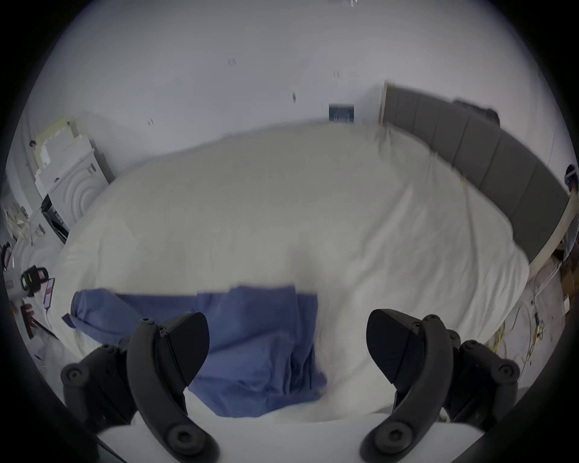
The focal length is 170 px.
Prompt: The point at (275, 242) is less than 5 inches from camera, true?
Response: No.

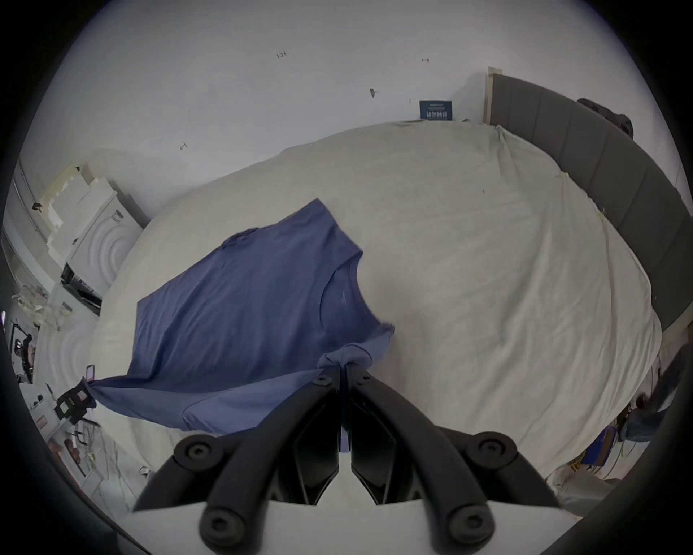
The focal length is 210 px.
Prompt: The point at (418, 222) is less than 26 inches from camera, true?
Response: Yes.

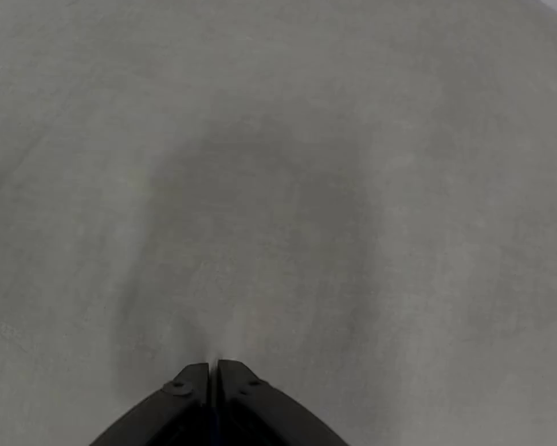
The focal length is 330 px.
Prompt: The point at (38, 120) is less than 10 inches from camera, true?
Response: Yes.

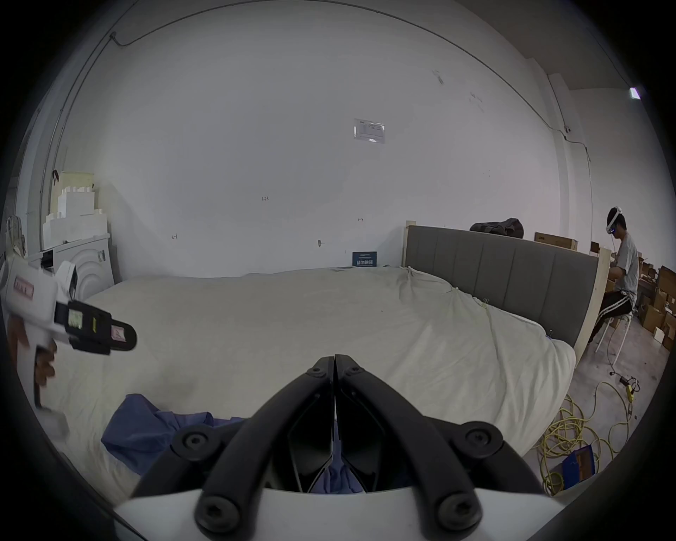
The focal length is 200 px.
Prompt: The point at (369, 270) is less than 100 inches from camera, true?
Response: Yes.

